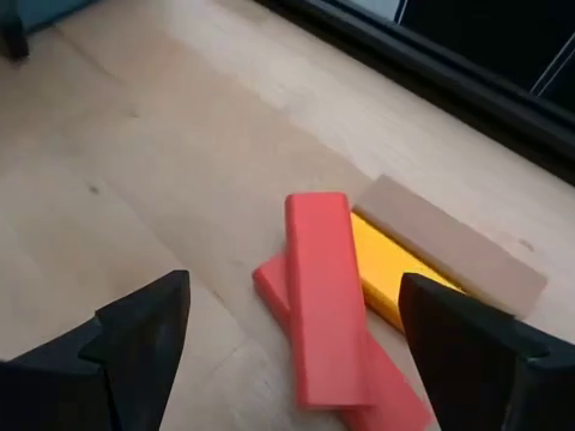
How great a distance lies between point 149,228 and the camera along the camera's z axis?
0.174m

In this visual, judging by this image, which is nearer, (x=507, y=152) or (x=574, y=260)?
(x=574, y=260)

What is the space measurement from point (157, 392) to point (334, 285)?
0.236 feet

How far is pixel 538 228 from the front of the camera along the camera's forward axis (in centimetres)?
18.5

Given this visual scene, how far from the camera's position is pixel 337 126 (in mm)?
212

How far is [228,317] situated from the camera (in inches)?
6.10

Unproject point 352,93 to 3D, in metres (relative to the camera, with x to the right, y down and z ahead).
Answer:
(0.037, -0.069, 0.225)

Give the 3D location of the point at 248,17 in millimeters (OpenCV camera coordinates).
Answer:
(-27, -135, 263)

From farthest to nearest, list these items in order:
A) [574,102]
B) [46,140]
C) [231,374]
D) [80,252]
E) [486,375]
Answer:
[574,102] → [46,140] → [80,252] → [231,374] → [486,375]

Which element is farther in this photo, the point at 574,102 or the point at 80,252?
the point at 574,102

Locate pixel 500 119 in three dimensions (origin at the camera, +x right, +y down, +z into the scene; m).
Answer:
(0.106, -0.049, 0.204)

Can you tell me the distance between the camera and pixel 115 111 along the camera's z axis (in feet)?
0.694

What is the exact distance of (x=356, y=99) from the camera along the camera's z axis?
0.223 metres

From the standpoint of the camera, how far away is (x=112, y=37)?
247 mm

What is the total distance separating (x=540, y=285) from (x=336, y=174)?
0.095 meters

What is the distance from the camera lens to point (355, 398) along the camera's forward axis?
0.116m

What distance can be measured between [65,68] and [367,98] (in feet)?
0.608

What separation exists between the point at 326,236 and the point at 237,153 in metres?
0.079

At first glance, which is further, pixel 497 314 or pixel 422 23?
pixel 422 23

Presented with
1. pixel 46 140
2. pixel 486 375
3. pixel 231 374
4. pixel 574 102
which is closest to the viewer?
pixel 486 375

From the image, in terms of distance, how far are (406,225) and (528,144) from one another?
89mm

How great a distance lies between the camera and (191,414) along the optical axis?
0.445 feet

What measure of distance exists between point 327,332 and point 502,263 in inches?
3.17
